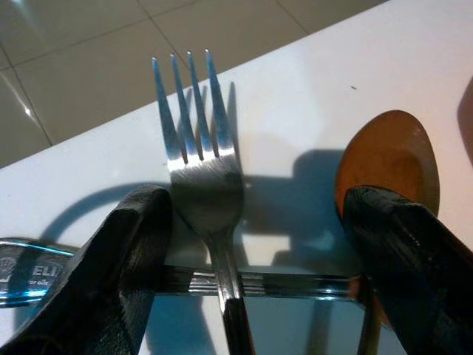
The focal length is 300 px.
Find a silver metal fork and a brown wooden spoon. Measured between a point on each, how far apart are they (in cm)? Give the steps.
Silver metal fork: pixel (197, 158), depth ≈ 11.3 cm
Brown wooden spoon: pixel (389, 158), depth ≈ 11.7 cm
Gap in the image plane ≈ 7.5 cm
Depth gap = 11.7 - 11.3 = 0.4 cm
Distance = √(gap in the image plane² + depth gap²) = √(7.5² + 0.4²) = 7.5 cm
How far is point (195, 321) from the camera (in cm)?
9.3
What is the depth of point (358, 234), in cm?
9.3
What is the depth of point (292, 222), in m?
0.111
